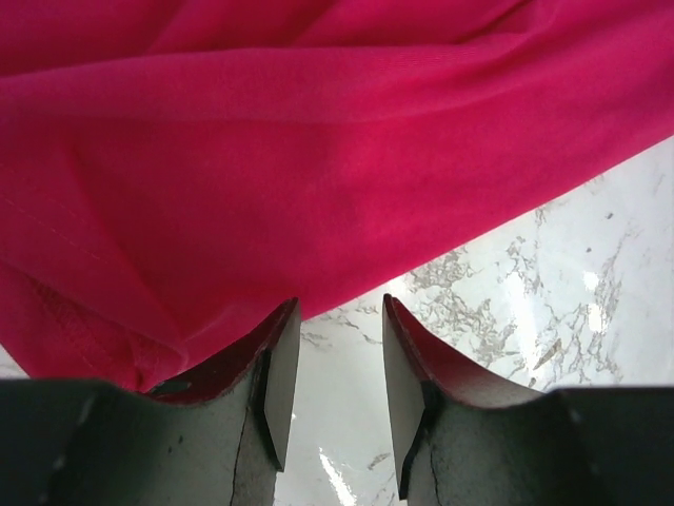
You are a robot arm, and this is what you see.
1. the camera and the spot at (222, 389) more than 20 cm apart?
A: Yes
B: No
B
2. Tell me: the spot at (630, 119) or the spot at (35, 97), which is nearer the camera?
A: the spot at (630, 119)
B: the spot at (35, 97)
B
3. Assess if the spot at (486, 246) is at a larger distance from the camera than the spot at (114, 118).
A: No
B: Yes
B
4. Checking: how far is the spot at (555, 315) from my camera right now?
A: 25.2 cm
B: 41.8 cm
A
5. What's the distance from my viewpoint to the spot at (176, 97)?
A: 25.3 cm
B: 12.7 cm
B
